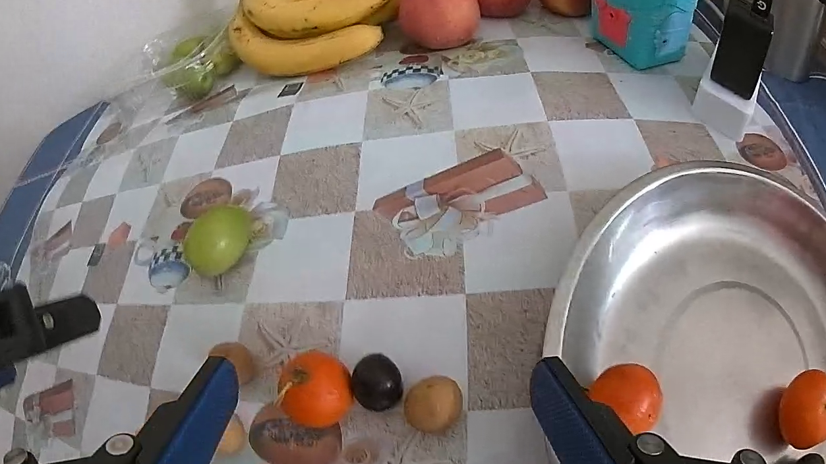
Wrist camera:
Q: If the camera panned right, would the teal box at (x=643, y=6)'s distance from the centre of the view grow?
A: no
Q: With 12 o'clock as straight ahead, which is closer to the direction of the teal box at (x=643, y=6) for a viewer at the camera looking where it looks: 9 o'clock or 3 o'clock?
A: 3 o'clock
